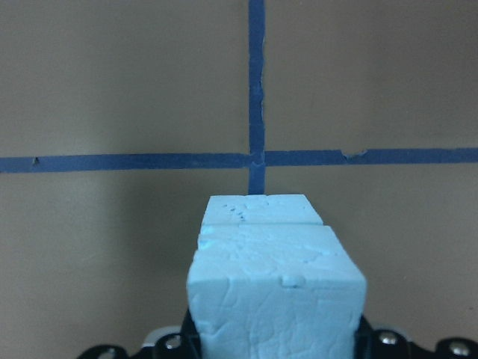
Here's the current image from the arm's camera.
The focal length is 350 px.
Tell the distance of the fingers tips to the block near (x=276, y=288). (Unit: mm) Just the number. 49
